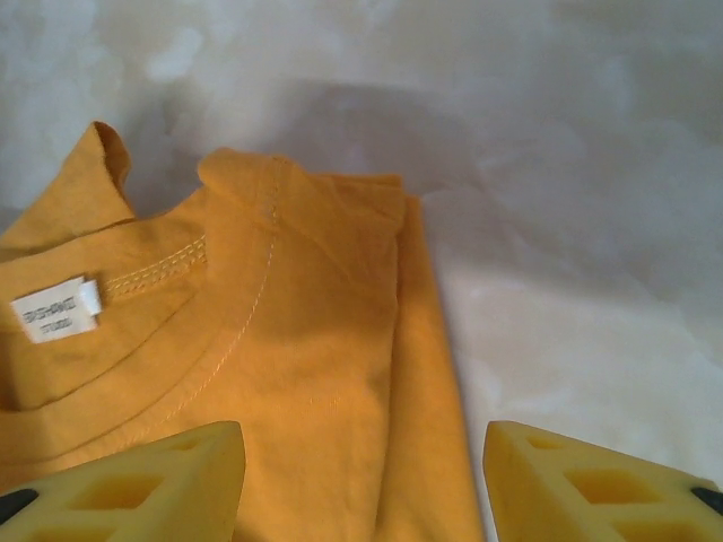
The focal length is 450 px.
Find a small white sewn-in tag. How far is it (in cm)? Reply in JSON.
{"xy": [53, 313], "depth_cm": 14.5}
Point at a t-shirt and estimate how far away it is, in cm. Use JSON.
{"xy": [272, 305], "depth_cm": 13.0}
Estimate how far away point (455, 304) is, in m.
0.151
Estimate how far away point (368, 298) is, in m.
0.133
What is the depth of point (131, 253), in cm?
13.9
